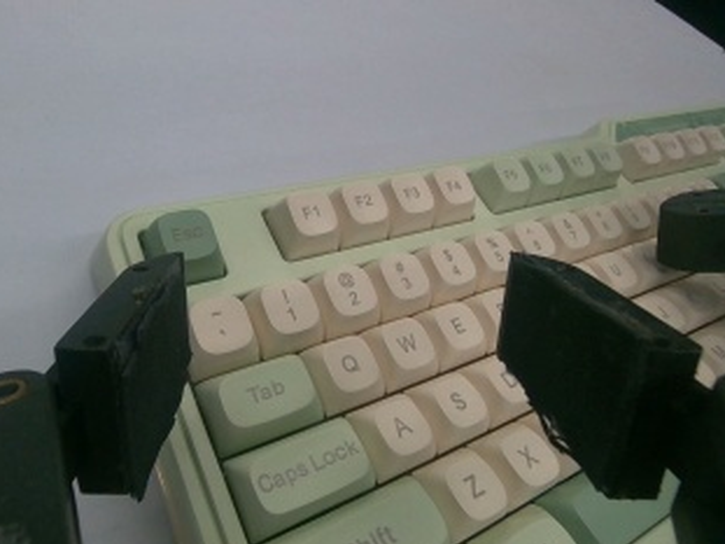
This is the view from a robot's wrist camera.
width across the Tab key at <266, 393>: 0.6 in.
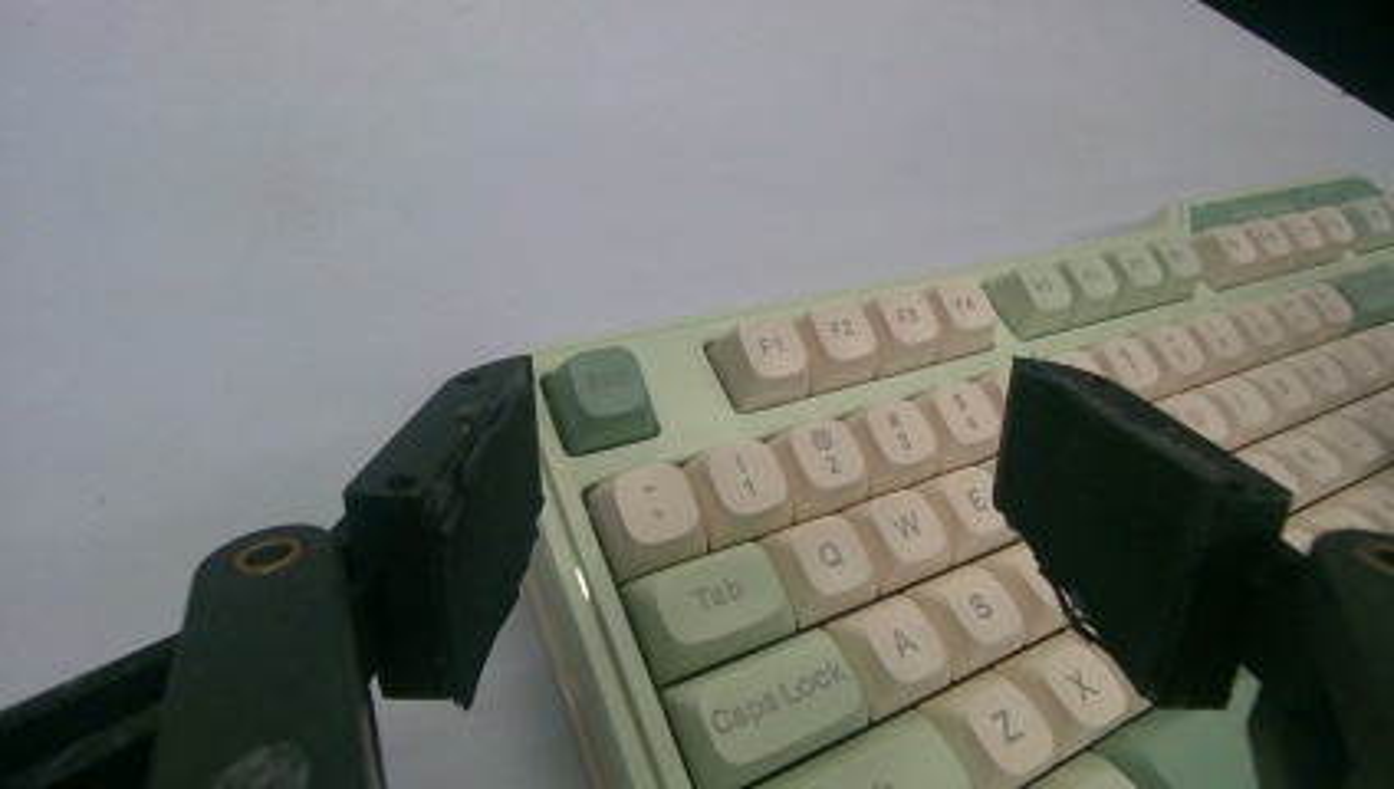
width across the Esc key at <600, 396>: 0.7 in.
